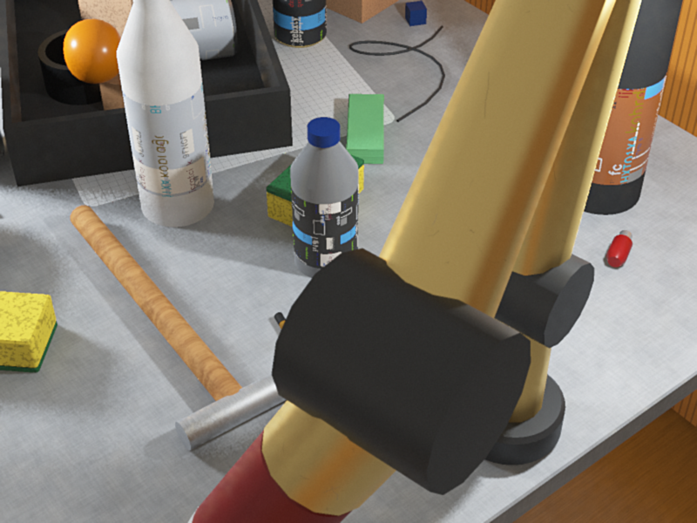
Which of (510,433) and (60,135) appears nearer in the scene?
(510,433)

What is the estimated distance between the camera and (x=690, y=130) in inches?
59.95

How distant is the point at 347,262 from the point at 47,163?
0.833 meters

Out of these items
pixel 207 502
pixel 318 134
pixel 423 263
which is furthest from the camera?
pixel 318 134

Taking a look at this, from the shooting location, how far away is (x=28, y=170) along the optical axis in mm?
1222

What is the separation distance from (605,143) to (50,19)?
0.745 m

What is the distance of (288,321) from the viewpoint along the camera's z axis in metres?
0.451

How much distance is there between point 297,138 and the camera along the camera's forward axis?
1.296 meters

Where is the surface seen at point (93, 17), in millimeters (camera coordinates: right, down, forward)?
(-318, -304, 1444)

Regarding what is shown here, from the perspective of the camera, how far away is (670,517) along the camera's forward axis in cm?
165.1

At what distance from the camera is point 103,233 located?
1.139 meters

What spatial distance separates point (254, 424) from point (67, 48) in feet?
1.660

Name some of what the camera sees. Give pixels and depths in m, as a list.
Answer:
- plug [619, 248]: 1.128 m

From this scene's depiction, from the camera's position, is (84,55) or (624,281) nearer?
(624,281)

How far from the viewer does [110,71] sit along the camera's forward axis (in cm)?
126.6

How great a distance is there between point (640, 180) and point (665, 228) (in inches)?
2.16

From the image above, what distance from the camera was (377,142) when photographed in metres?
1.253

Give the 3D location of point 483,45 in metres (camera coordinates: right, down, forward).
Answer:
(0.062, -0.099, 0.532)
